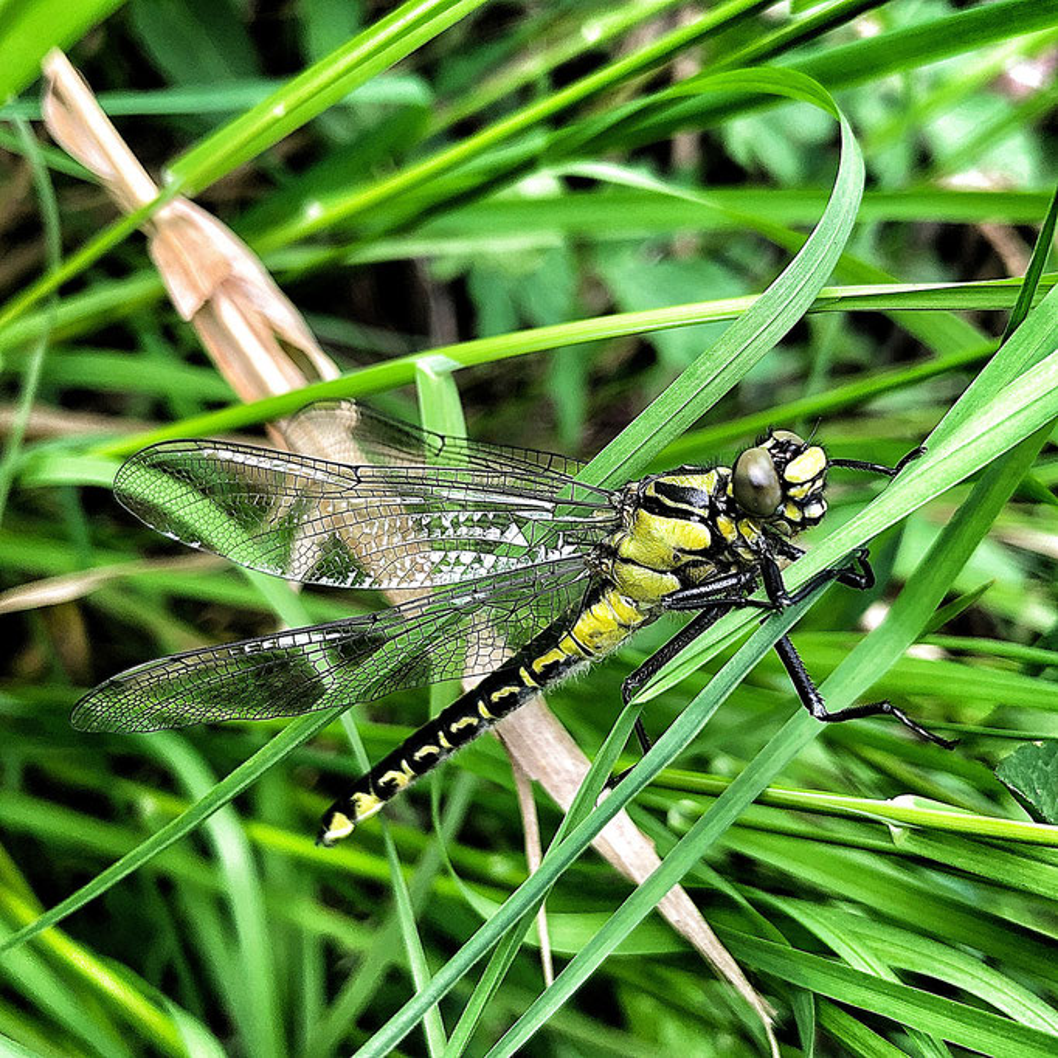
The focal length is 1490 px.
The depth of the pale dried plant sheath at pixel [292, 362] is 11 centimetres.
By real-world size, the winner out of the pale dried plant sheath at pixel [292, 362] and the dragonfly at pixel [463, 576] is the pale dried plant sheath.
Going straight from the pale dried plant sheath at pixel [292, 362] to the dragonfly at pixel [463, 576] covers 2 centimetres.
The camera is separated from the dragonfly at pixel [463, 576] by 10 centimetres.
